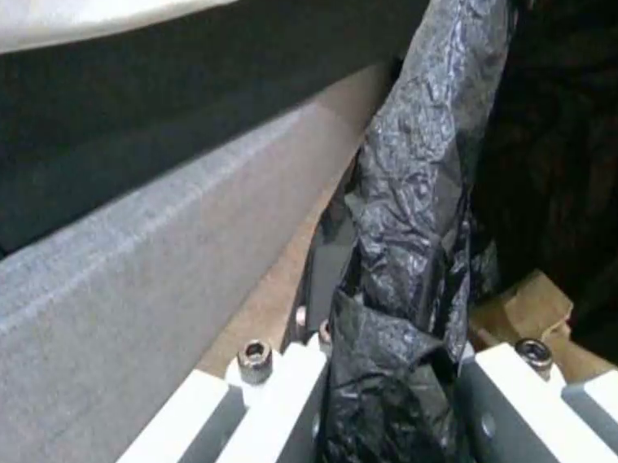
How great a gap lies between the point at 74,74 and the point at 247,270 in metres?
0.27

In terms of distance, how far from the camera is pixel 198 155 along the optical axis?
386 millimetres

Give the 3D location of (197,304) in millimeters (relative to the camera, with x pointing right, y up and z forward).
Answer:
(-116, -58, 428)

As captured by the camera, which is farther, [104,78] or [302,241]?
[302,241]

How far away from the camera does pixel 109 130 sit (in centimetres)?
30.6

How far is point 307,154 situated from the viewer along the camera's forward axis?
56.6 cm

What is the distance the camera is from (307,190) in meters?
0.61

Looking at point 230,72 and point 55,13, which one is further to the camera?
point 230,72

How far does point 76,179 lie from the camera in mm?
301

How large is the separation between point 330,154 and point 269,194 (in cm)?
19.3

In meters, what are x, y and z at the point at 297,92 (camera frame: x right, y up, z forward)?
(-0.013, 0.123, 0.473)

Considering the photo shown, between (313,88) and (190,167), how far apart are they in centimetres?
18.7

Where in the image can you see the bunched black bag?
(413,261)

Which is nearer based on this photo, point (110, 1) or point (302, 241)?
point (110, 1)

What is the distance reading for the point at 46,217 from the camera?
295 mm

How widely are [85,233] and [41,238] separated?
2.7 cm

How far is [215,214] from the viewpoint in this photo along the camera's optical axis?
410mm

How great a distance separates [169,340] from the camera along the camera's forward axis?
0.41m
